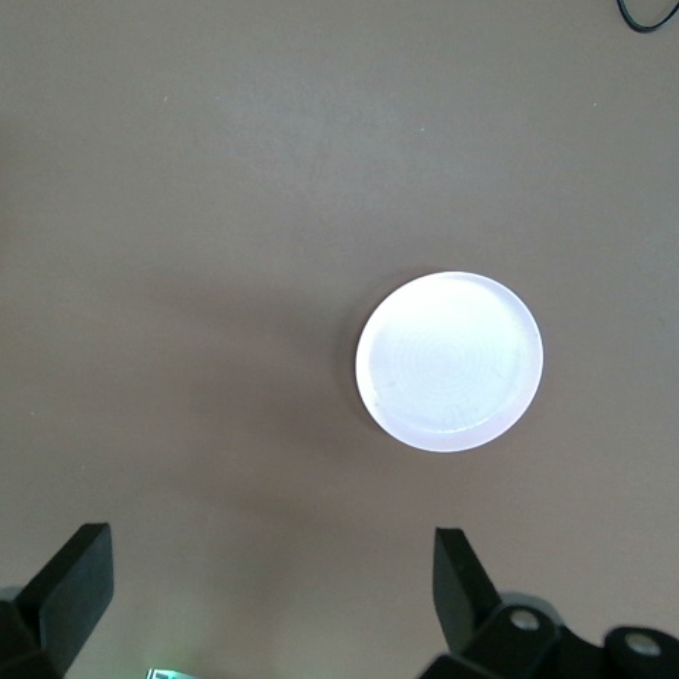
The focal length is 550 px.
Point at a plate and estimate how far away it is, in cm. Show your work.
Position in the image: (450, 350)
Opposite edges: (357, 362), (542, 362)
Size in pixels = 542 - 357 = 185 px
Physical size ~ 18.5 cm
Depth = focal length * physical size / size in pixels = 550 * 18.5 / 185 = 55.0 cm
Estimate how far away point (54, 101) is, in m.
0.514
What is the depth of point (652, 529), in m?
0.603
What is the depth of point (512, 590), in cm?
62.3
